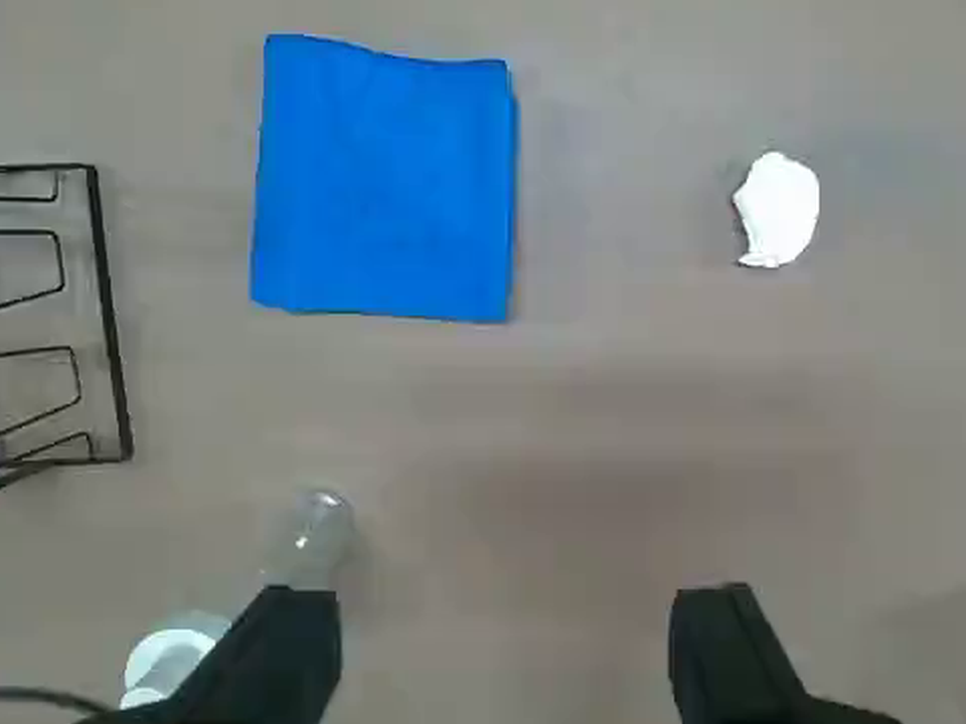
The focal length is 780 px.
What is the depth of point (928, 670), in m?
0.63
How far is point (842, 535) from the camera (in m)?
0.61
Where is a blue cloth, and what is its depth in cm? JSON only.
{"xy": [385, 151], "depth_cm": 54.8}
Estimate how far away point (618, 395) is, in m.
0.59
